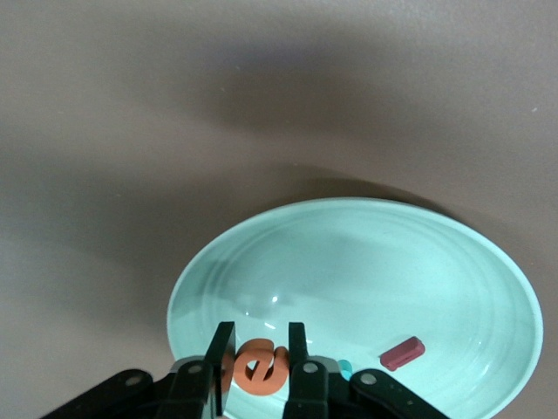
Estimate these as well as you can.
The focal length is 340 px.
Query: If you stretched a string from the spot at pixel (78, 350) straight to the spot at pixel (37, 303), how long would it be? Give it in mm. A rough figure will do. Say it as you would aloud.
Result: forty-nine millimetres
Query: If you stretched a string from the spot at pixel (324, 232) straight to the spot at pixel (191, 360), how long would it be? Give it in mm. A rough figure will do. Say it as you would aloud.
Result: eighty-four millimetres
Query: If you stretched a string from the spot at pixel (526, 254) straight to the spot at pixel (0, 270), how long would it be? Give it in mm. A rough figure will do. Say it as you would aloud.
Result: three hundred eleven millimetres
